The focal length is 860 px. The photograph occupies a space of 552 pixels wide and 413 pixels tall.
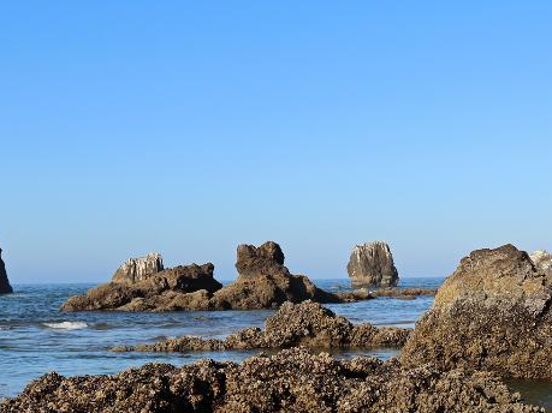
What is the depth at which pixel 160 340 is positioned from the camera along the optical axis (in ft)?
81.4

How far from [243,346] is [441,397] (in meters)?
13.7

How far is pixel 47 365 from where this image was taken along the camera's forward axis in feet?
59.9

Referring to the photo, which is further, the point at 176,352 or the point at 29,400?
the point at 176,352

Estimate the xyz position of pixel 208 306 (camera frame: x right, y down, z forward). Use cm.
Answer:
(-358, 542, 4680)

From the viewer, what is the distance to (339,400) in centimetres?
925

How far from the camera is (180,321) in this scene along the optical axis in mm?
37547

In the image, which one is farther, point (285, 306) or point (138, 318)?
point (138, 318)

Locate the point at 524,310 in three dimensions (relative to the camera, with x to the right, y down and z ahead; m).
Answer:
(4.23, 1.76, 14.29)

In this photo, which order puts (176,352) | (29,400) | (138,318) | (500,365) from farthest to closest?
(138,318) → (176,352) → (500,365) → (29,400)

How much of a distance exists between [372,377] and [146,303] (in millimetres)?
40246

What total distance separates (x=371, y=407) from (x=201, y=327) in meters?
24.4

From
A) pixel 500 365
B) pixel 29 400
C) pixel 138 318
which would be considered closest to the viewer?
pixel 29 400

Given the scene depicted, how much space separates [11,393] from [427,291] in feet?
195

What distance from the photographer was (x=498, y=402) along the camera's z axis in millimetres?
9411

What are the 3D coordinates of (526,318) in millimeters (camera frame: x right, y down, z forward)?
(4223, 1889, 14171)

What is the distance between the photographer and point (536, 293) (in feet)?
47.6

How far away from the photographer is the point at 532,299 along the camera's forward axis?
14394mm

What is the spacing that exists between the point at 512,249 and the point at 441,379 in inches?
257

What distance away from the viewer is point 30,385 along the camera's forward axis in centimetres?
947

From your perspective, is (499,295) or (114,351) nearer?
(499,295)

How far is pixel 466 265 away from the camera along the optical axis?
1568cm

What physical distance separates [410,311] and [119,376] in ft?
110
